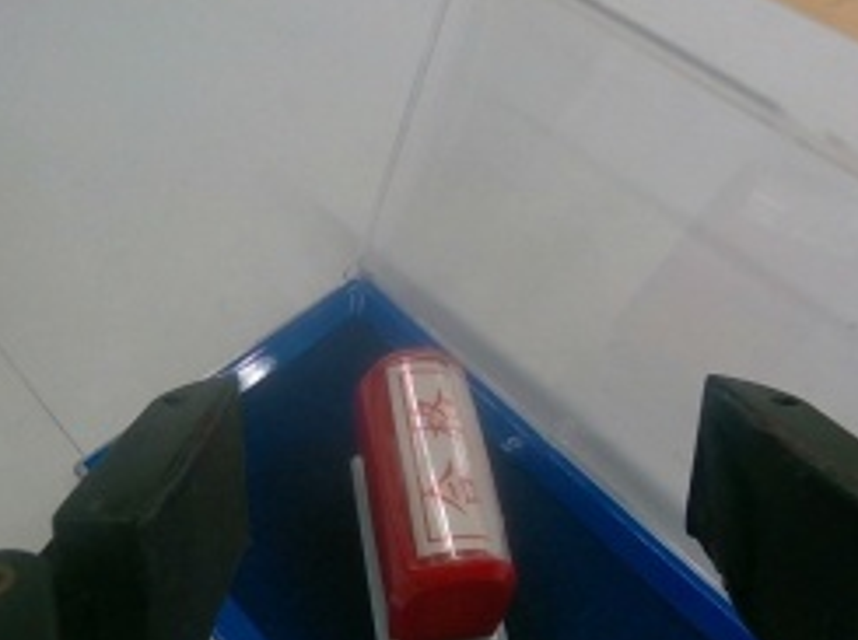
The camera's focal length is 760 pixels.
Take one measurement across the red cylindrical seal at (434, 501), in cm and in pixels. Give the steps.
Real size ≈ 5.2 cm
Edge pixels: (410, 350), (457, 637)
Size in pixels = √((457 − 410)² + (637 − 350)²) = 291 px
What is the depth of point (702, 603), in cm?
15.3
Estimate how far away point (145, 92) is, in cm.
26.4
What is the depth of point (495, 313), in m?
0.21
